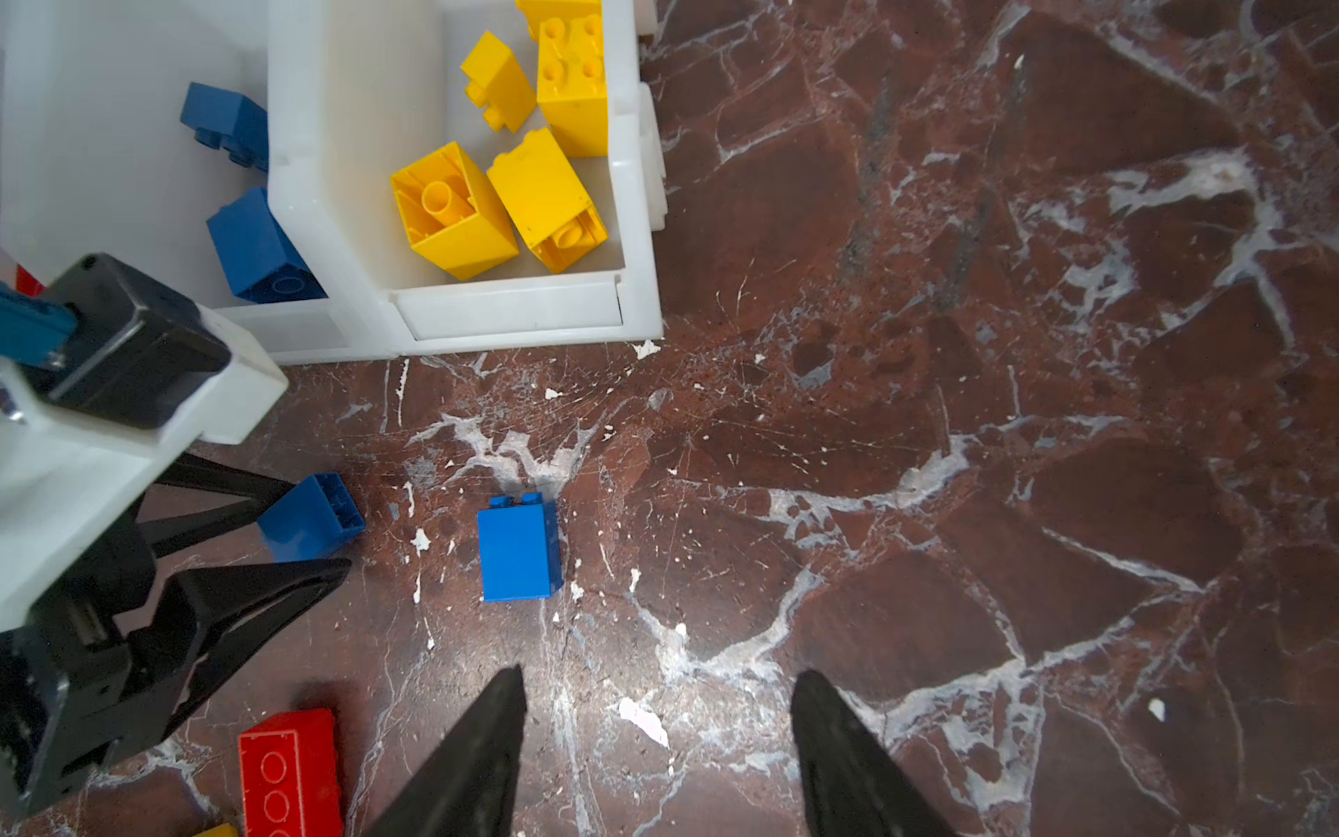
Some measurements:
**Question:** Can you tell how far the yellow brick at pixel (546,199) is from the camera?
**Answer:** 19.5 cm

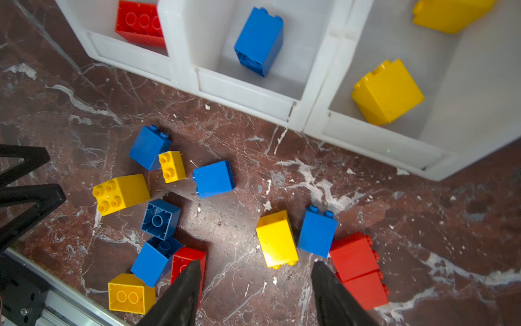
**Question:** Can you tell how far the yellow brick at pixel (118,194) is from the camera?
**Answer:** 19.4 cm

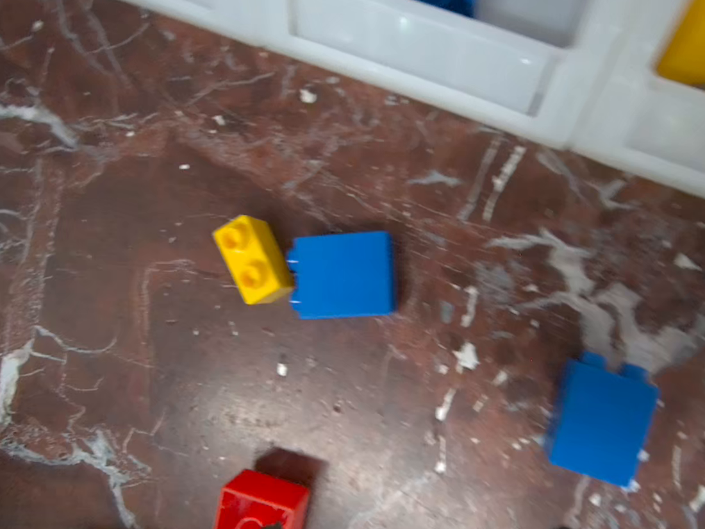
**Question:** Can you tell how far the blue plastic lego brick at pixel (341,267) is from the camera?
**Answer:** 17.5 cm

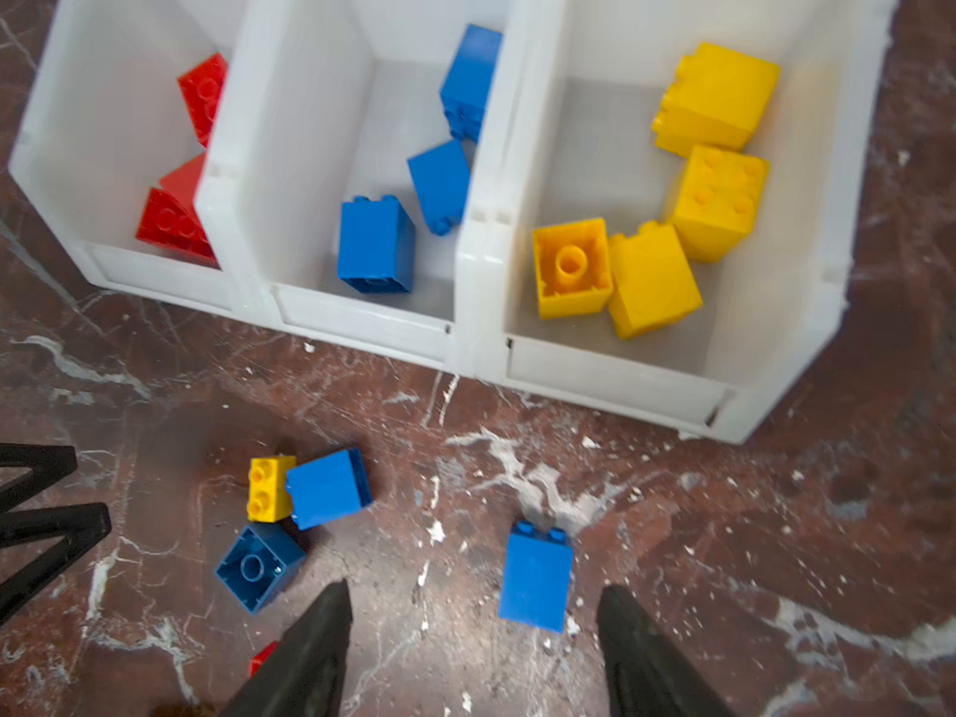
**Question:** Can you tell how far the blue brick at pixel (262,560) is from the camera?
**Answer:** 22.1 cm

